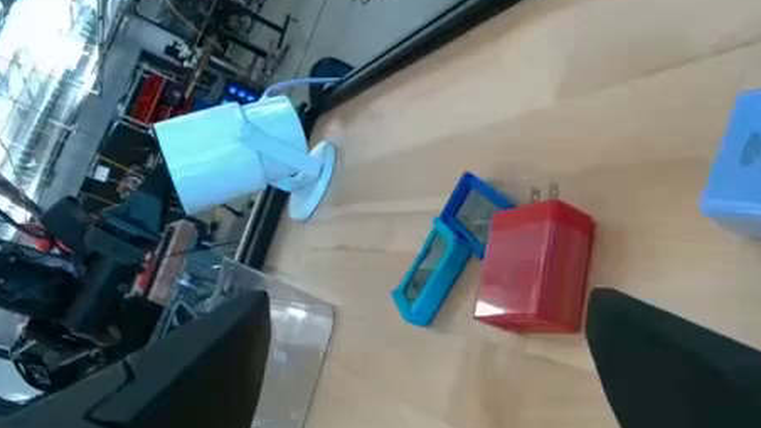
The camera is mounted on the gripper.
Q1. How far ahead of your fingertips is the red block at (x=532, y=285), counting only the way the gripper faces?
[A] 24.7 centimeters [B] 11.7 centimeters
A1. [B] 11.7 centimeters

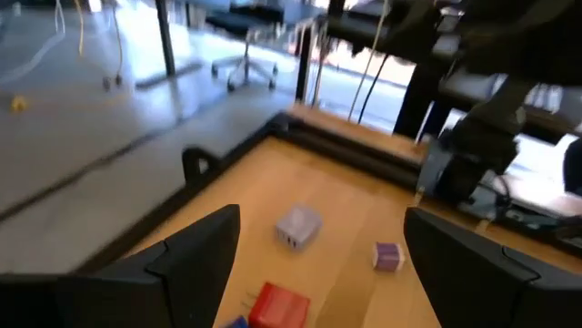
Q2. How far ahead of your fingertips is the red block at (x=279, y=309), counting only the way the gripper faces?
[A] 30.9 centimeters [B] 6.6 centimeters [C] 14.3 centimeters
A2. [C] 14.3 centimeters

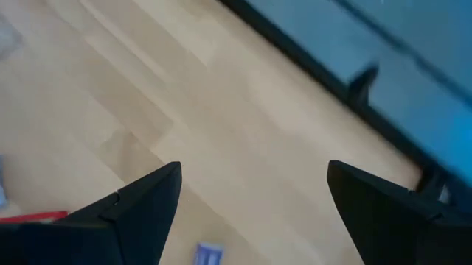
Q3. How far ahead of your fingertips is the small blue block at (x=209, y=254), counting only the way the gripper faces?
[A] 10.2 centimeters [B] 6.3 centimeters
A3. [A] 10.2 centimeters

